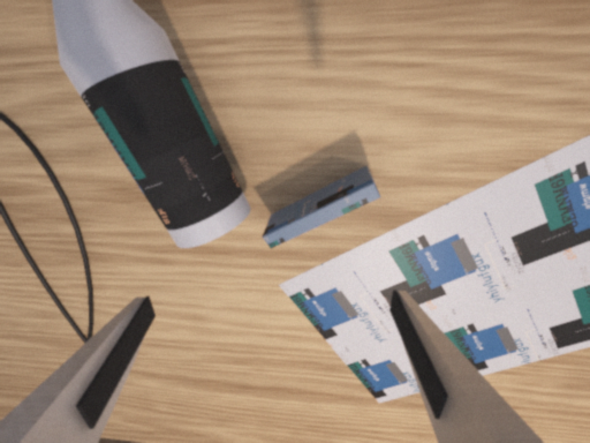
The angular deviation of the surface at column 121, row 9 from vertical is 26 degrees.
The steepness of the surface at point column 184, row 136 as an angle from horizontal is 51 degrees.
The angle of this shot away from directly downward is 28 degrees.
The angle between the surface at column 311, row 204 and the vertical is 0 degrees.
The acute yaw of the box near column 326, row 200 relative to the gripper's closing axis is 30 degrees.
